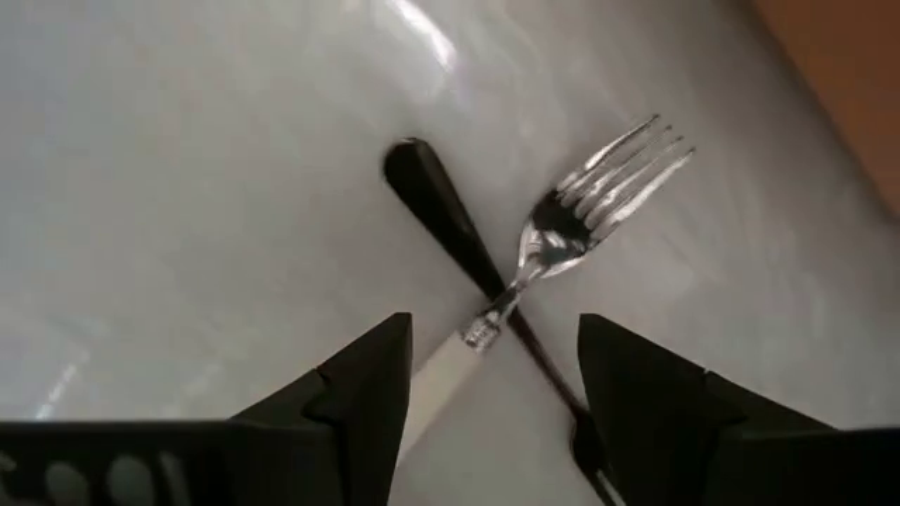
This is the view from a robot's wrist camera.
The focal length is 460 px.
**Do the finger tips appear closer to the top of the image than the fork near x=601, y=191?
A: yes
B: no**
B

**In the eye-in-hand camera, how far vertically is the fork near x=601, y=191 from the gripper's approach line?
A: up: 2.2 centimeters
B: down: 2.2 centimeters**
A

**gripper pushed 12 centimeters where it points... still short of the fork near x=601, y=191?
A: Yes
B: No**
B

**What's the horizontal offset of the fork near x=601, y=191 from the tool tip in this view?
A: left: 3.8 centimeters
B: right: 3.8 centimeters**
B

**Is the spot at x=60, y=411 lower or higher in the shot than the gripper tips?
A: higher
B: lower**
B

